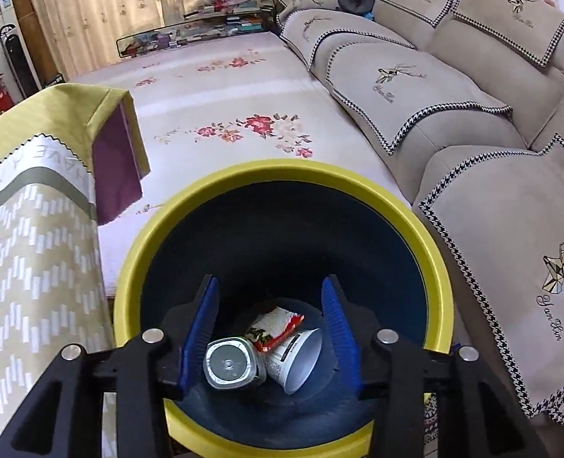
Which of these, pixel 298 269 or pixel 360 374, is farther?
pixel 298 269

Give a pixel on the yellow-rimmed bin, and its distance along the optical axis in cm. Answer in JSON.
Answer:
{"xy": [125, 280], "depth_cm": 17.8}

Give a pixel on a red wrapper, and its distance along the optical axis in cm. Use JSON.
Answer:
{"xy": [276, 325], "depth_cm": 33.6}

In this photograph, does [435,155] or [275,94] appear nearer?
[435,155]

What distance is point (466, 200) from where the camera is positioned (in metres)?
0.551

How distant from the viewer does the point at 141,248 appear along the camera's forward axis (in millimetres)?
193

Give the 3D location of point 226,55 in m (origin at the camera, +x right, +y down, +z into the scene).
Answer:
(-0.359, -1.147, 1.583)

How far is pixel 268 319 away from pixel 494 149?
736 mm

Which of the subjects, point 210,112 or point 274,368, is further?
point 210,112

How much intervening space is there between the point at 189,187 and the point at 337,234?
145 mm

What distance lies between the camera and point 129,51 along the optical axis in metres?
1.788

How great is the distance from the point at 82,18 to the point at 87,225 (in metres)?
2.812

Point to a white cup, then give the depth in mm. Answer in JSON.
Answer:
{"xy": [295, 360], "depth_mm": 304}

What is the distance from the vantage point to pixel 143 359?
6.3cm

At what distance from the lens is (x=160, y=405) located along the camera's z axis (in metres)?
0.055

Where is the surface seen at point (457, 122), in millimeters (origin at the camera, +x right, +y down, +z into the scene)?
(514, -300, 662)

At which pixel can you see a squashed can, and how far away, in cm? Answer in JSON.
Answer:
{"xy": [232, 364], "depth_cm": 24.1}

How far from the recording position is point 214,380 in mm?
232

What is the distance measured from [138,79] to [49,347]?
1875 millimetres

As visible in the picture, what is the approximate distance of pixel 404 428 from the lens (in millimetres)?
46

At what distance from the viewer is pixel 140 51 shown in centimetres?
178.9
